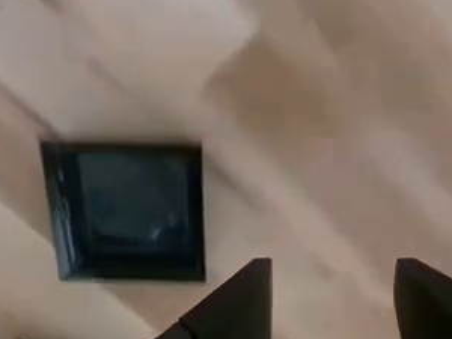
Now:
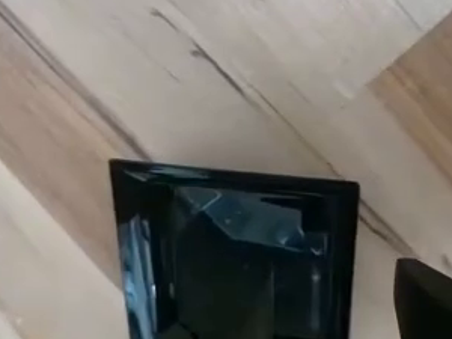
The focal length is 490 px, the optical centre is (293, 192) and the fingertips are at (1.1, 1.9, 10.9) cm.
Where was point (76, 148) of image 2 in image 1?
[0, 131]
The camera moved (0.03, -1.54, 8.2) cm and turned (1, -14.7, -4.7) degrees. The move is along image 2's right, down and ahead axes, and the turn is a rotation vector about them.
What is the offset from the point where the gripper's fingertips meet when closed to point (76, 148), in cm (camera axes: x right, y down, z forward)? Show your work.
In image 1: (0, 131)
Lens distortion: small
With the camera's turn undone = (0, 131) rotated by (-1, 14.7, 4.7) degrees = (156, 129)
Disparity in x = 156 - 76 = 80 px
Pixels from centre = 156 - 293 = -137 px
Depth = (focal length * move right - pixels from centre * move ahead) / disparity = (490 * 0.03 - (-137) * 8.2) / 80 = (14.7 - (-1123.4)) / 80 = 1138.1 / 80 = 14.2 cm
Right of the camera = (x - centre x) * depth / focal length = (76 - 293) * 14.2 / 490 = -6.3 cm
Down from the camera = (y - centre y) * depth / focal length = (148 - 192) * 14.2 / 490 = -1.3 cm
From the fingertips = (right, down, depth) - fingertips = (-6.3, -1.3, 14.2) - (1.1, 1.9, 10.9) = (-7.4, -3.2, 3.3) cm
Between the fingers? no
